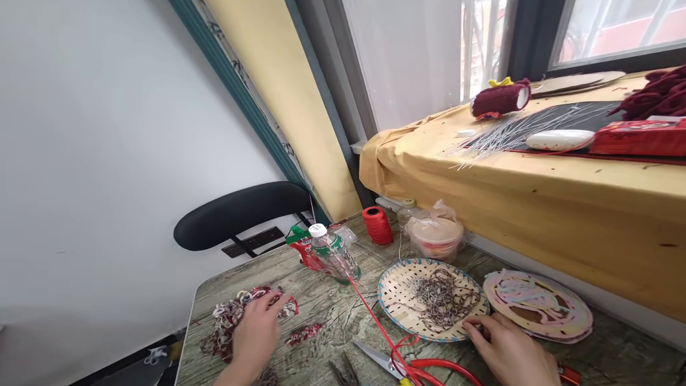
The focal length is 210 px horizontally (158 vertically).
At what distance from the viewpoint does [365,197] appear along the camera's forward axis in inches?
28.81

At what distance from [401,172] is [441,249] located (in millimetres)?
224

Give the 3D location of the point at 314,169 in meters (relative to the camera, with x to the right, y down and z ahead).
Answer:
(-0.079, -0.087, 0.586)

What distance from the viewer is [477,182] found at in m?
0.307

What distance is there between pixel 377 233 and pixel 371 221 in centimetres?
5.5

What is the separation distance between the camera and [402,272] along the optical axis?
1.472 feet

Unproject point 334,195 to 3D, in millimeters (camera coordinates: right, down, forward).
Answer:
(-30, 13, 665)

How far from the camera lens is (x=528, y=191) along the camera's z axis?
0.826ft

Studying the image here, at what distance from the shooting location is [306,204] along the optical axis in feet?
2.982

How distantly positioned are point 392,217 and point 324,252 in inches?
13.90

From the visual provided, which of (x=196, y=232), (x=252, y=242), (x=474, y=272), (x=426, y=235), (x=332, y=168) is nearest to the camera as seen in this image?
(x=426, y=235)

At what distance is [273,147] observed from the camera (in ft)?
2.233

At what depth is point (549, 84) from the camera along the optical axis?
1.831ft

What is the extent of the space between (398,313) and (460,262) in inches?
8.08

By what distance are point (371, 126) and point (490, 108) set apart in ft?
0.823

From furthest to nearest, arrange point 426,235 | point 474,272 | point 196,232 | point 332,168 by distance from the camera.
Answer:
point 196,232 > point 332,168 > point 474,272 > point 426,235

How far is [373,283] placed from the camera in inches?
18.18

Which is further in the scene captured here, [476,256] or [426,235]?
[476,256]

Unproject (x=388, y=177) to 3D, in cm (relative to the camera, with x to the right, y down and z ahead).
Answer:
(11.6, -5.3, 53.5)

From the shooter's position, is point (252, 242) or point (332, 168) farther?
point (252, 242)

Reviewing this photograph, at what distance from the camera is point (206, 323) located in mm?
479

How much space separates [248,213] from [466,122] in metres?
0.774

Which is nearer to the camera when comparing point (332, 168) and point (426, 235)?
point (426, 235)
